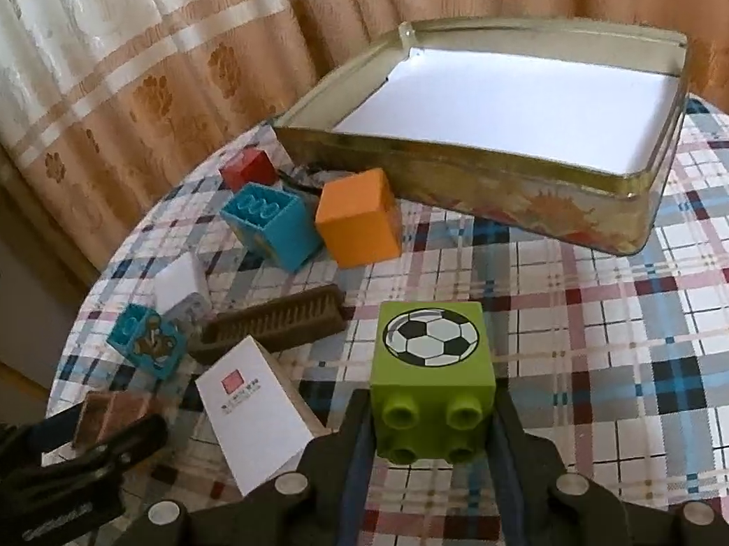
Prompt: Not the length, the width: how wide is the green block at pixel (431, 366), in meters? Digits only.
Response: 0.030

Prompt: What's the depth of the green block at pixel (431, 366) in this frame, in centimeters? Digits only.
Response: 10.5

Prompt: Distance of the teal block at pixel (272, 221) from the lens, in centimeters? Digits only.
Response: 23.8

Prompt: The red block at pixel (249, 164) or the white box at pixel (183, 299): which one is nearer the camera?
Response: white box

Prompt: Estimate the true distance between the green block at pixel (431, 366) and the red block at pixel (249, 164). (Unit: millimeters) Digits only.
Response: 296

